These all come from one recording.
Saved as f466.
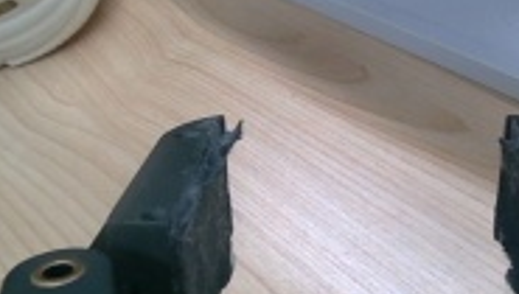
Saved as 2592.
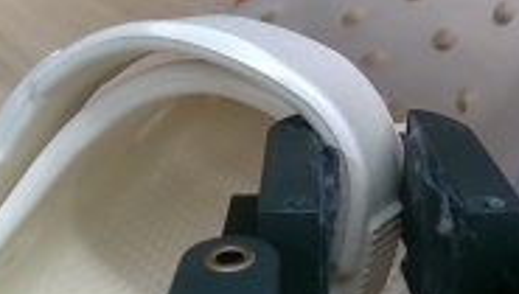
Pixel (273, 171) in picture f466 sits 25 cm from the camera.
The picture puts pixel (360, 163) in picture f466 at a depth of 24 cm.
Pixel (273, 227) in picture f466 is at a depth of 23 cm.
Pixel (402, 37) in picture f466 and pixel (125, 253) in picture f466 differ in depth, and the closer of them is pixel (125, 253) in picture f466.
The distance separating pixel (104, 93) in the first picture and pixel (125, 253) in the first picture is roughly 24 cm.
